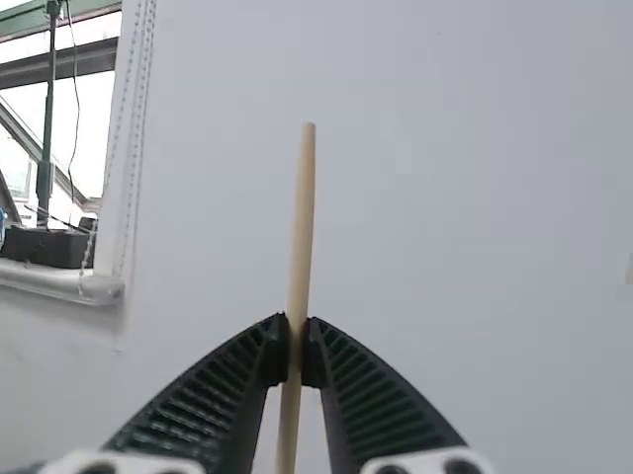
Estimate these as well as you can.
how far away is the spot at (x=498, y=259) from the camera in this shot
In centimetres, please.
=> Roughly 35.7 cm.
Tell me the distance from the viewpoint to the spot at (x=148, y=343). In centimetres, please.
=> That's 52.6 cm.
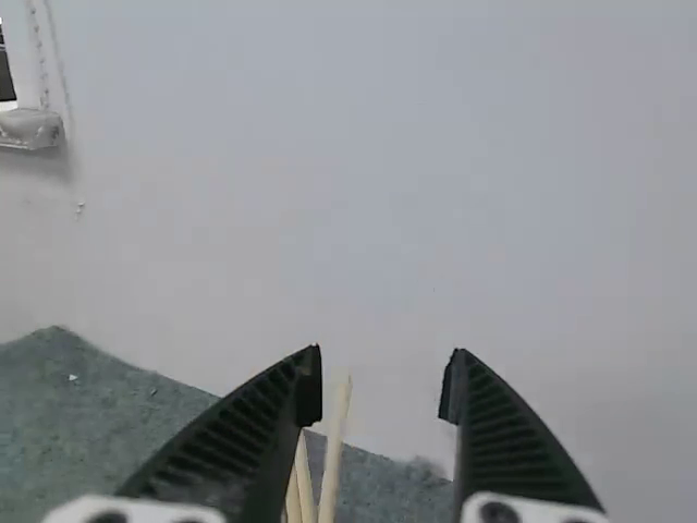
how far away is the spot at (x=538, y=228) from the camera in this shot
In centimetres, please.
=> Roughly 31.7 cm.
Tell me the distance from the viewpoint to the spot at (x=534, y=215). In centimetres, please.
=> That's 31.5 cm.
